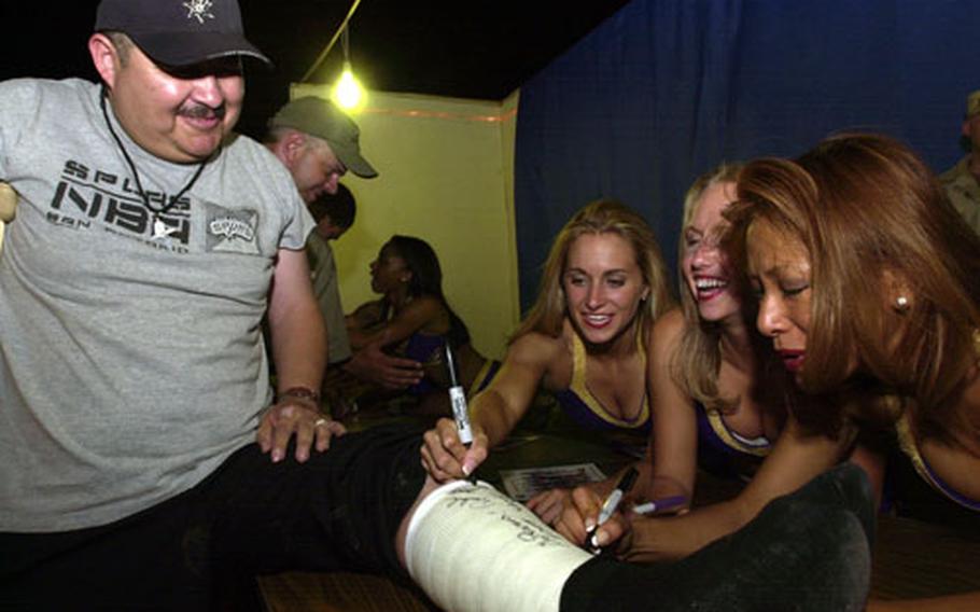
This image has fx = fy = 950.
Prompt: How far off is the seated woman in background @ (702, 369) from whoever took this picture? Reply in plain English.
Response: I'd estimate 1.300 m.

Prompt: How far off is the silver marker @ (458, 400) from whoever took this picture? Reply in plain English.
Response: I'd estimate 0.938 m.

